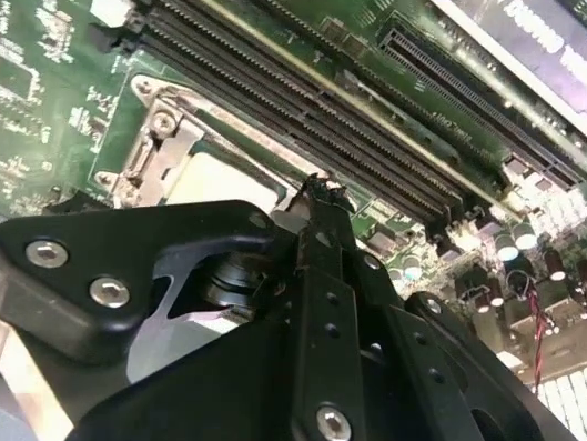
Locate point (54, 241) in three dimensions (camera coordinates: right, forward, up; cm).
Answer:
(-4.0, 7.3, -0.4)

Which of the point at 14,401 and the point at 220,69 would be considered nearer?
the point at 14,401

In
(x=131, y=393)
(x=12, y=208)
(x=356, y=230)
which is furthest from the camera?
(x=12, y=208)

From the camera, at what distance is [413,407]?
0.074 m

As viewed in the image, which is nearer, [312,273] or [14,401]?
[14,401]

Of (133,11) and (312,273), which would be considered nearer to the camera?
(312,273)

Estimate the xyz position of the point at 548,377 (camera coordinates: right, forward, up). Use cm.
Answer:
(11.6, 19.7, -7.1)

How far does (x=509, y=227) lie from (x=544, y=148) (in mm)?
48

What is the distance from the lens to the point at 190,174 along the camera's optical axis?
7.10 inches

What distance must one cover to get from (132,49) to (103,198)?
90 millimetres

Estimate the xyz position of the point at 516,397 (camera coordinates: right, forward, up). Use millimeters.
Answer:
(47, 92, -37)

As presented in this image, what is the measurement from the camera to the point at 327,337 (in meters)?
0.079

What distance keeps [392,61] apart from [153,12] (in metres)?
0.078

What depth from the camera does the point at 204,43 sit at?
0.146m

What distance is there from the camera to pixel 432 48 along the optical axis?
0.136 metres

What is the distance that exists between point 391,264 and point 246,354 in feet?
0.483

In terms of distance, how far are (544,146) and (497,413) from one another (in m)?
0.097

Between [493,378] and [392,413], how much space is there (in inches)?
1.29

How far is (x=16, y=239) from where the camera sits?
70mm

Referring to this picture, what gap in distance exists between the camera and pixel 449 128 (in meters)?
0.159

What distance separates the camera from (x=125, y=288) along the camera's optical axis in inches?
2.85

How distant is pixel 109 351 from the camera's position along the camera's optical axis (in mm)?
68

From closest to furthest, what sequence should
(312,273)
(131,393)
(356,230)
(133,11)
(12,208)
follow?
(131,393), (312,273), (133,11), (356,230), (12,208)
